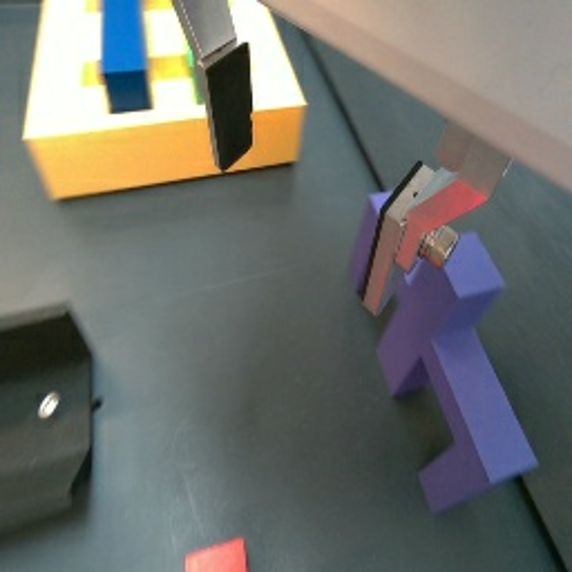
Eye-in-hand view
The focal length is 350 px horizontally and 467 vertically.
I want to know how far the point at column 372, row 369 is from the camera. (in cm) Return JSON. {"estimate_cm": 27.0}
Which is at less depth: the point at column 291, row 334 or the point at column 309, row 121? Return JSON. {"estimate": "point at column 291, row 334"}
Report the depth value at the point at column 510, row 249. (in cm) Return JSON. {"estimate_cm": 26.5}
